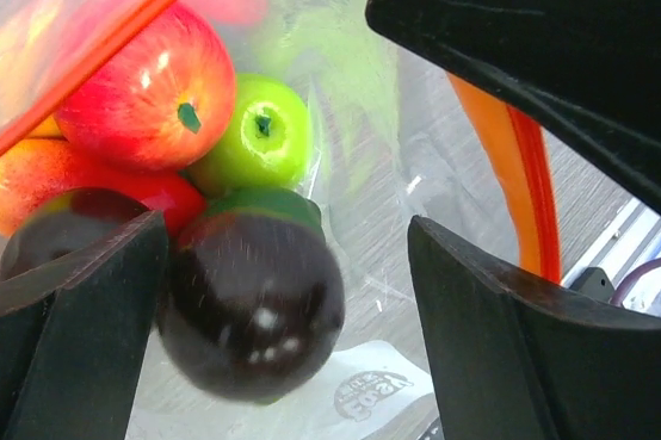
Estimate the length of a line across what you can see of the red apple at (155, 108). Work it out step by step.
Actual span ~ 6.8 cm
Edges: (103, 156), (224, 45)
Apparent span = sqrt((224 - 103)**2 + (156 - 45)**2) = 164 px
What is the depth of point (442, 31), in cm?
6.5
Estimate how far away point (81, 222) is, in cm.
16.2
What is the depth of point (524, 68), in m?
0.062
